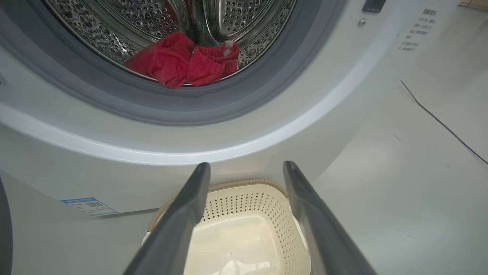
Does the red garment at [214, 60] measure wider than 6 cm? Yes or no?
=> yes
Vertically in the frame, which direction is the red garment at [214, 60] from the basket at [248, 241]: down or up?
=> up
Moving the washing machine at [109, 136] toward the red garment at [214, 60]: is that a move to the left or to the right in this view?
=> right
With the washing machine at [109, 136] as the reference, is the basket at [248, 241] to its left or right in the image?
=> right
